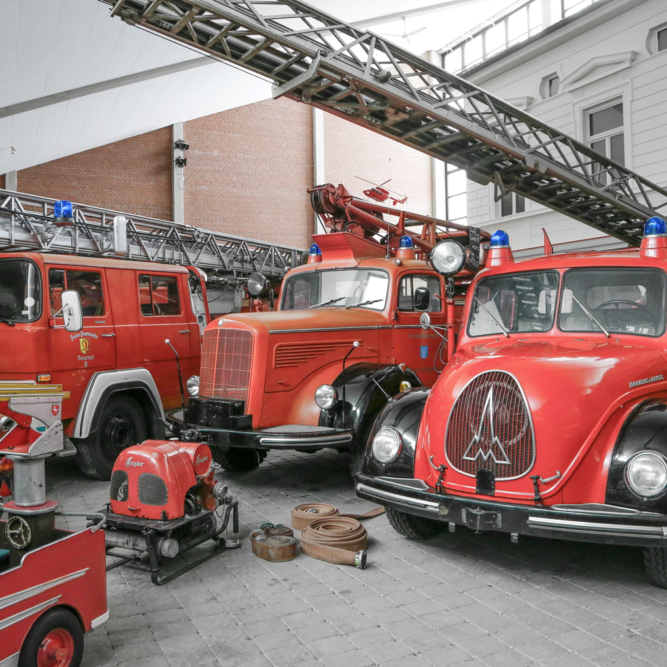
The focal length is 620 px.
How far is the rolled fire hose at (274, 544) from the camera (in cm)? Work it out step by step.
Edges: (250, 541), (296, 541)
Physical span ≈ 31.3 cm
Span in the image = 296 − 250 = 46 px
Distance = focal length × physical span / span in the image = 620 × 31.3 / 46 = 421.9 cm
